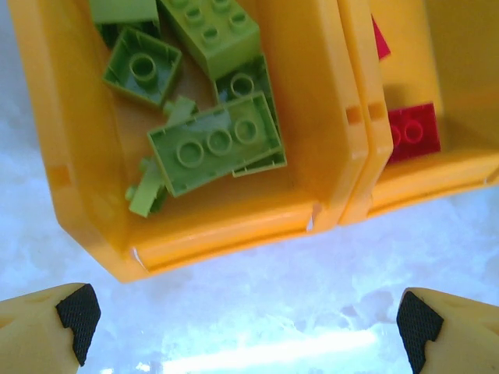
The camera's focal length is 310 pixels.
the lime green brick seen at (231, 136) longest visible dimension: 6.1 centimeters
the lime green brick seen at (231, 136) width, estimated: 3.2 centimeters
est. distance the stray lime brick seen at (143, 70) to the orange bin seen at (92, 130): 5.1 centimeters
